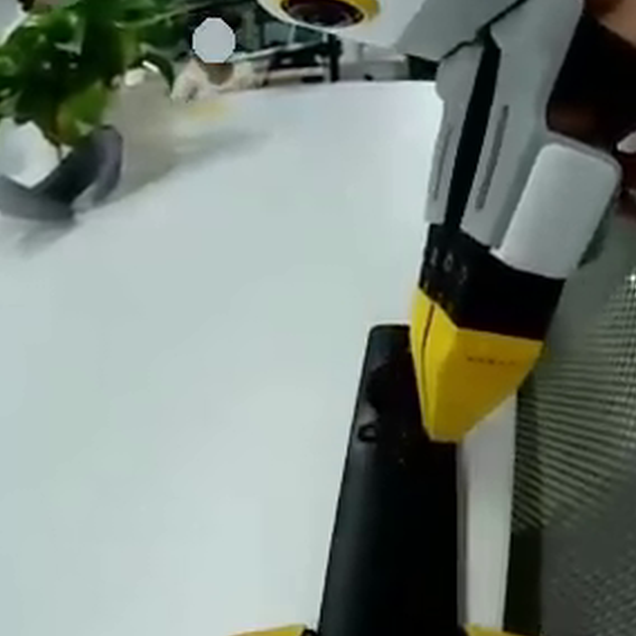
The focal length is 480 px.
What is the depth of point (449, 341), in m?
0.121
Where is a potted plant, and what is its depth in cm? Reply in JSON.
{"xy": [54, 75], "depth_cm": 34.4}
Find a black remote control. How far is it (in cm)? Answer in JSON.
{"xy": [384, 534], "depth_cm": 13.6}
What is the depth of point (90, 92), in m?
0.380
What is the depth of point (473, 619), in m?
0.123
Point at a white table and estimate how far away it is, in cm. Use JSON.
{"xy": [54, 466], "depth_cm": 16.7}
